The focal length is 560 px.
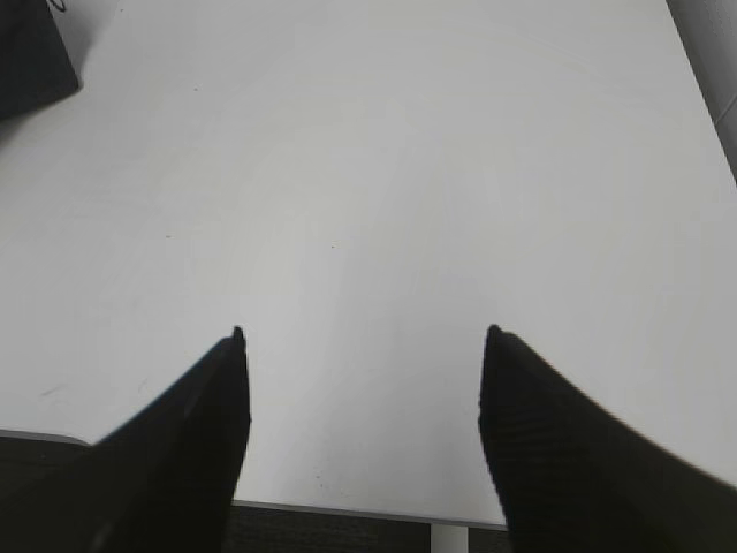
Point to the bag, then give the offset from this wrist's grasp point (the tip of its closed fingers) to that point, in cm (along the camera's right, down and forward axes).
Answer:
(35, 58), offset (-25.3, -17.5, 31.0)

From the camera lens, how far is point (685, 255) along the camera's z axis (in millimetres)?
414

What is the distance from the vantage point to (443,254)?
404 mm

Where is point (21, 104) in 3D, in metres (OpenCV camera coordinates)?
(-0.272, -0.118, 0.443)

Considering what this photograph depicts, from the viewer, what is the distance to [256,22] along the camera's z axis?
1.781ft

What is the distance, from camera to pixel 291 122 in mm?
470

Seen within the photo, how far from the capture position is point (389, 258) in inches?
15.70

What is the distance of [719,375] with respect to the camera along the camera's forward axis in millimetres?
362

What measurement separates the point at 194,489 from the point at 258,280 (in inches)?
11.88

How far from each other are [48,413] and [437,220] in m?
0.277

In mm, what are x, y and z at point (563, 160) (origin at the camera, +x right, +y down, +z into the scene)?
(156, -77, 461)

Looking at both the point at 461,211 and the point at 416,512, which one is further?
the point at 461,211

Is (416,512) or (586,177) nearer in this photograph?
(416,512)

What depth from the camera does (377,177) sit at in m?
0.441

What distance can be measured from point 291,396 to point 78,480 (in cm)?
27.5

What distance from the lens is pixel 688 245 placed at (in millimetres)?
419

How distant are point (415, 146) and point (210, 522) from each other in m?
0.396

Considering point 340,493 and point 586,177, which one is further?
point 586,177
